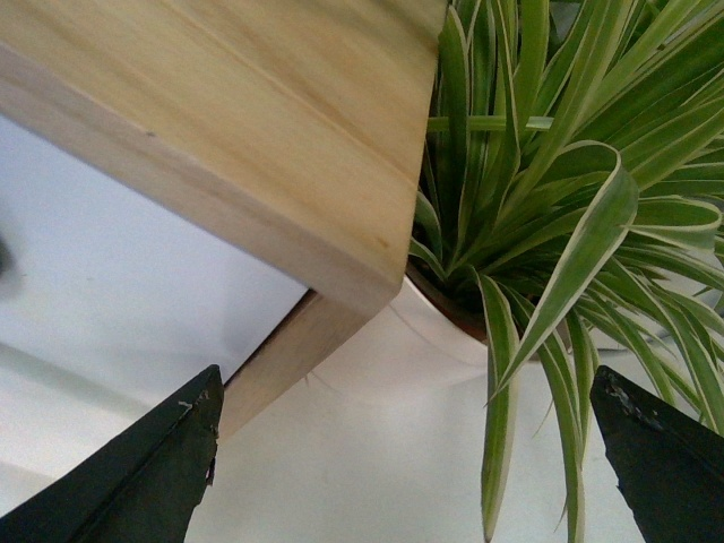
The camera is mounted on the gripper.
Give me the depth of the striped green plant seen at (x=567, y=171). (Unit: mm) Maybe 189 millimeters.
Give me the depth of the white pot seen at (x=454, y=338). (Unit: mm) Maybe 218 millimeters.
Give me the depth of the spot at (x=296, y=523). (Unit: mm) Maybe 254 millimeters.
Give me the depth of the spot at (x=127, y=465). (Unit: mm) Maybe 68 millimeters.
